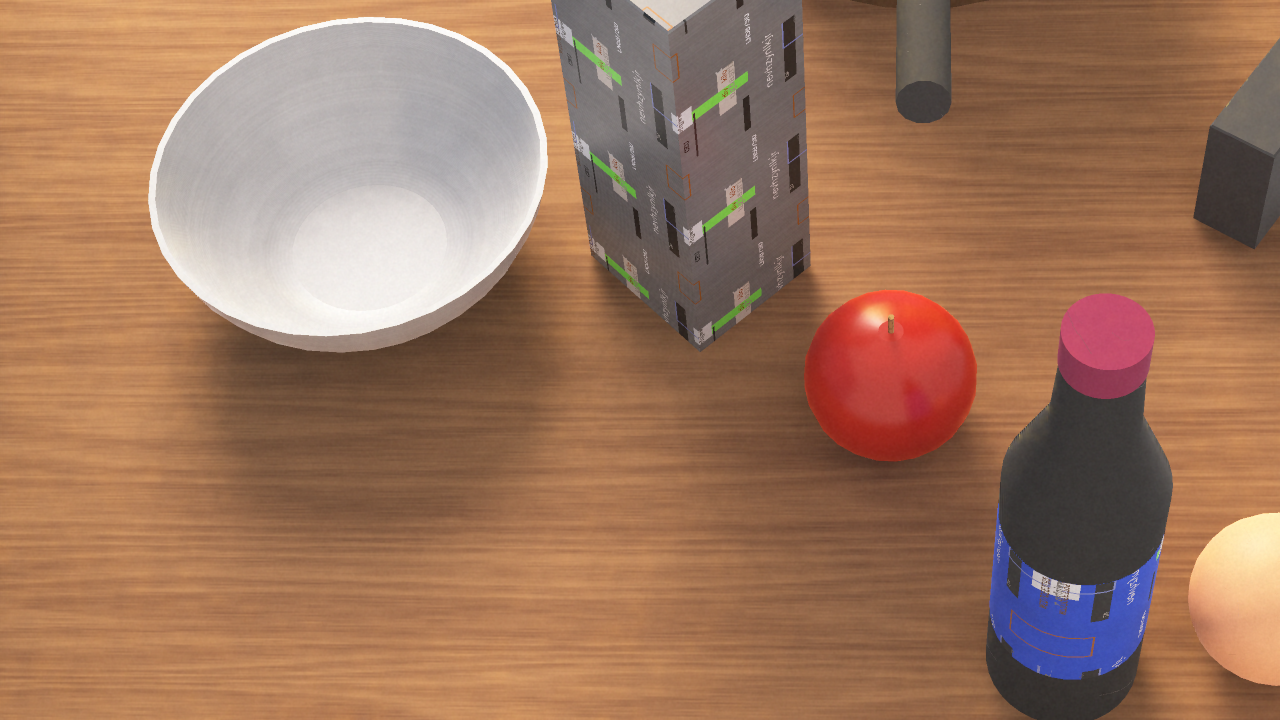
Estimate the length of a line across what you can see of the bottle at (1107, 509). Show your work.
True size ≈ 5.8 cm
Opposite edges: (999, 499), (1167, 515)
Size in the image = √((1167 − 999)² + (515 − 499)²) = 169 px
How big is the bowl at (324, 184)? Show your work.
True size ≈ 17.2 cm
Opposite edges: (149, 184), (543, 184)
Size in the image = 543 − 149 = 394 px
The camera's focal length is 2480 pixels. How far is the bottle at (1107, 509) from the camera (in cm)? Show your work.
Distance from the camera = focal length × true size / size in the image = 2480 × 5.8 / 169 = 85.1 cm
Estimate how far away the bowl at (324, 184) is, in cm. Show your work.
Distance from the camera = focal length × true size / size in the image = 2480 × 17.2 / 394 = 108.3 cm
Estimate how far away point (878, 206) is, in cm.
112.2
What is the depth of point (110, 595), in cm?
104.0
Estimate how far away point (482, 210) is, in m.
1.124
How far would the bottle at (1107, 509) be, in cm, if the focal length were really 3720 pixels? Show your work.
Distance from the camera = focal length × true size / size in the image = 3720 × 5.8 / 169 = 127.7 cm
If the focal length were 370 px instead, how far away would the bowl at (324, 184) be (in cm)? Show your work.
Distance from the camera = focal length × true size / size in the image = 370 × 17.2 / 394 = 16.2 cm
